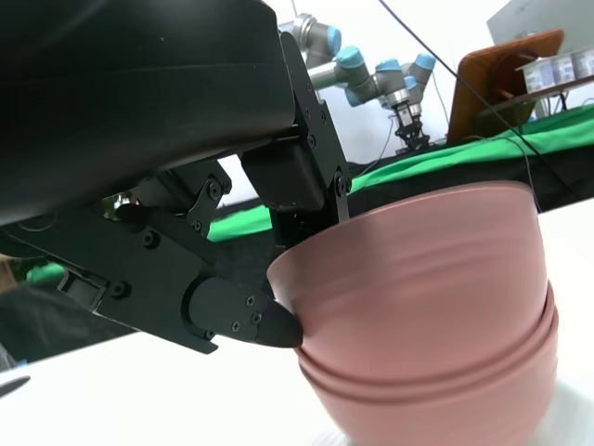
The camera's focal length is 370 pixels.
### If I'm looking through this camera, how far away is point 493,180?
approx. 749 millimetres

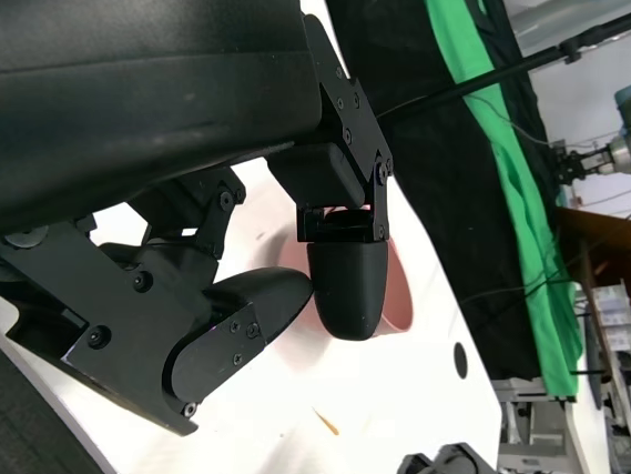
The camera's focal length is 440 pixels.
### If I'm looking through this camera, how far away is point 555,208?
approx. 1226 millimetres

